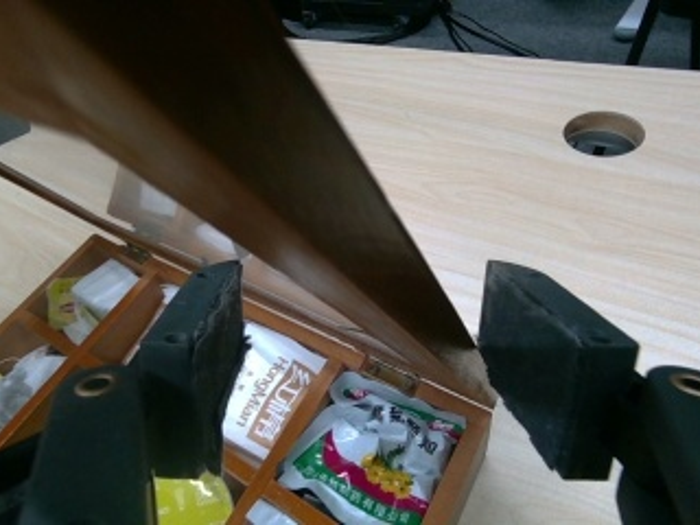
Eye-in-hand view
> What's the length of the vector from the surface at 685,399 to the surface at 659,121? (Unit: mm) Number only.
341
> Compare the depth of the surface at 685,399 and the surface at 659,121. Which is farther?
surface at 659,121
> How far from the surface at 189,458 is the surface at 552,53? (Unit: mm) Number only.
1637
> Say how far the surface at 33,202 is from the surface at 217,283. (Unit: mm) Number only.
430
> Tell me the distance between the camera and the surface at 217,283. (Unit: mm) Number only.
90
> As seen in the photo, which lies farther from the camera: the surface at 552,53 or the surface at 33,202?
surface at 552,53
